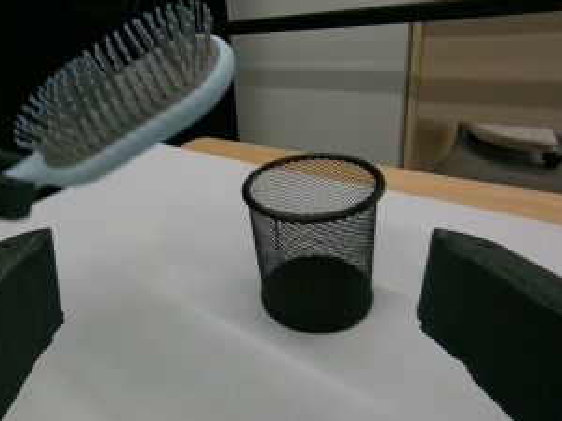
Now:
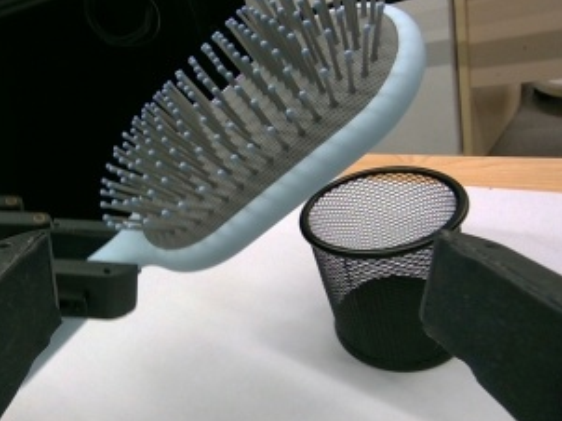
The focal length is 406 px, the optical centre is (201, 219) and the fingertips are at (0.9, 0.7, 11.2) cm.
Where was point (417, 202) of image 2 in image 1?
[346, 183]
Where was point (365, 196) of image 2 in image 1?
[303, 174]
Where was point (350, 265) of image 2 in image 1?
[280, 228]
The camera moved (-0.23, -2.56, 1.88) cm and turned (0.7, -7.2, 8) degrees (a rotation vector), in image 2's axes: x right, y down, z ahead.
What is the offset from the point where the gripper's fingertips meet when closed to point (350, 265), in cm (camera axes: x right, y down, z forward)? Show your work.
Same point in image 1: (280, 228)
Lens distortion: small
Corrected for the turn = (280, 228) rotated by (-0.7, 7.2, -8) degrees = (335, 218)
Shift in y = 218 - 265 = -47 px
Pixels from centre = 218 - 219 = -1 px
Depth = (focal length × move down - pixels from centre × move ahead) / shift = (406 × (-2.56) - (-1) × 1.88) / (-47) = (-1039.36 - (-1.88)) / (-47) = -1037.48 / (-47) = 22.1 cm
Right of the camera = (x - centre x) × depth / focal length = (350 - 201) × 22.1 / 406 = 8.1 cm
Down from the camera = (y - centre y) × depth / focal length = (265 - 219) × 22.1 / 406 = 2.5 cm
From the fingertips = (right, down, depth) - fingertips = (8.1, 2.5, 22.1) - (0.9, 0.7, 11.2) = (7.2, 1.8, 10.9) cm
Is that point where the fingertips would close? no
